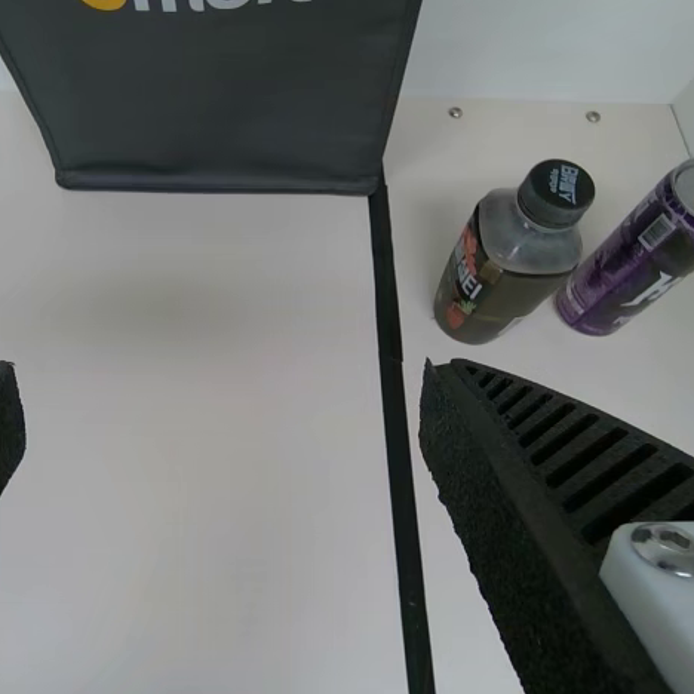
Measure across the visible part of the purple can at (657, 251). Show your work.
Real size ≈ 5.5 cm
Opposite edges: (624, 218), (683, 277)
Apparent size = √((683 - 624)² + (277 - 218)²) = 83 px
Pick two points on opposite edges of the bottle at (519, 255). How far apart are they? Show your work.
Real size ≈ 7.5 cm
Opposite edges: (471, 214), (557, 287)
Apparent size = √((557 - 471)² + (287 - 214)²) = 113 px
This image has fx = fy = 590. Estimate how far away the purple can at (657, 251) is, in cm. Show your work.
Distance from the camera = focal length × real size / apparent size = 590 × 5.5 / 83 = 39.1 cm
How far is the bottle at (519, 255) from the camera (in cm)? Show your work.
Distance from the camera = focal length × real size / apparent size = 590 × 7.5 / 113 = 39.2 cm
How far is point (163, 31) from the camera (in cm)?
40.2
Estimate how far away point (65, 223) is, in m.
0.53
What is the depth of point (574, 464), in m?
0.08
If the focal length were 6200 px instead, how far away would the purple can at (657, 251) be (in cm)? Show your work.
Distance from the camera = focal length × real size / apparent size = 6200 × 5.5 / 83 = 410.8 cm
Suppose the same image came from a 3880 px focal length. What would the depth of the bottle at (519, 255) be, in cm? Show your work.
Distance from the camera = focal length × real size / apparent size = 3880 × 7.5 / 113 = 257.5 cm
